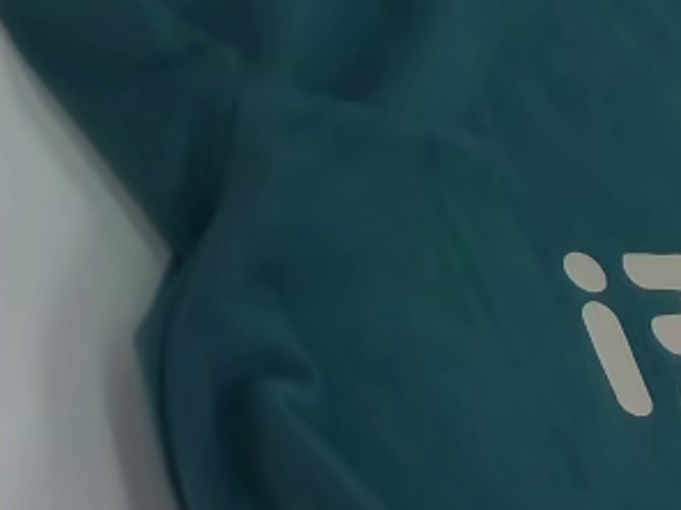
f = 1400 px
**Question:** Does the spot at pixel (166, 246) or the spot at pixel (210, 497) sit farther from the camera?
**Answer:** the spot at pixel (166, 246)

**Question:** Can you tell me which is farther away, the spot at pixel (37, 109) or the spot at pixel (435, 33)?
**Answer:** the spot at pixel (435, 33)

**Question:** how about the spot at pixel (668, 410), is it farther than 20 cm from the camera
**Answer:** yep

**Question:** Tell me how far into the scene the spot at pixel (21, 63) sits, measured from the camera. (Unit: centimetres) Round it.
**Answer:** about 33 cm

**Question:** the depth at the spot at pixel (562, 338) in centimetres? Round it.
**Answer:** about 34 cm

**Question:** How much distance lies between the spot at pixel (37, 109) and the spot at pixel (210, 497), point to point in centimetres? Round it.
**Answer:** about 11 cm

